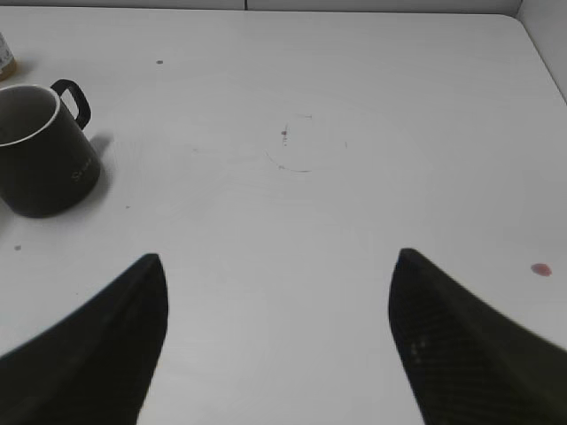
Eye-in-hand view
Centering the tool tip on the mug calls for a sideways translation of 186 mm left.
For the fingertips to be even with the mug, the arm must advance 245 mm.
